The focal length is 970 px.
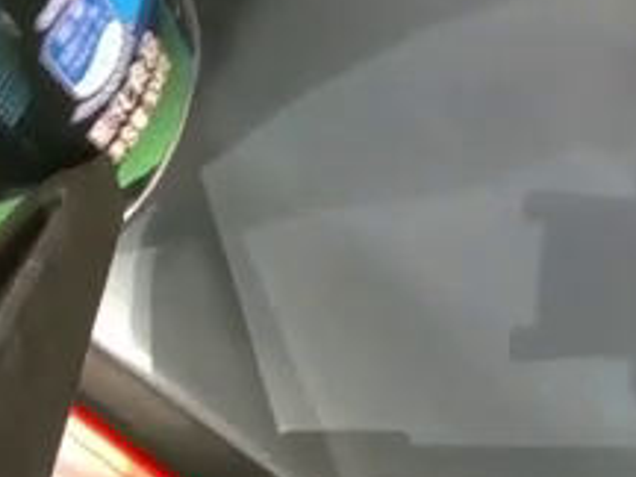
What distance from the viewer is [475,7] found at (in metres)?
0.154

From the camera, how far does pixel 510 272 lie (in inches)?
5.61

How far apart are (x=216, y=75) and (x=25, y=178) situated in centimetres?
4.6

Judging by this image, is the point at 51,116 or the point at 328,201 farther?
the point at 328,201

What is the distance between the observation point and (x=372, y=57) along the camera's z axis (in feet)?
0.505

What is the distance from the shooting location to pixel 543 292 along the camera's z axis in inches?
5.56

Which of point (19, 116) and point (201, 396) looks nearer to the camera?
point (19, 116)

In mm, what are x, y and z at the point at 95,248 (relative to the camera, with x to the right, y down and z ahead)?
(-27, 1, 120)

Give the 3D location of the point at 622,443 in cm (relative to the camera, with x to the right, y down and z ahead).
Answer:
(4.3, 2.9, 13.4)

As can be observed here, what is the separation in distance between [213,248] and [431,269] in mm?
33

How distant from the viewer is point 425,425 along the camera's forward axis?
0.454ft

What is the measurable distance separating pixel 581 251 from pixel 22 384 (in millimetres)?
83

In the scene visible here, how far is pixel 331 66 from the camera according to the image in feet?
0.507

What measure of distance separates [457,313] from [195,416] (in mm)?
42

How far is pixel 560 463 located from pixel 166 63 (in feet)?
0.261

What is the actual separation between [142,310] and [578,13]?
84 millimetres

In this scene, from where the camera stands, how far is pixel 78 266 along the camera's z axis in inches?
4.46

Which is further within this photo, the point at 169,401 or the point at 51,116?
the point at 169,401

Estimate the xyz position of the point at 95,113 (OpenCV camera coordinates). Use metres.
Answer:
(-0.028, -0.016, 0.123)

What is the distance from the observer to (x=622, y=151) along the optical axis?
0.145 meters

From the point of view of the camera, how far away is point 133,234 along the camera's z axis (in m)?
0.152
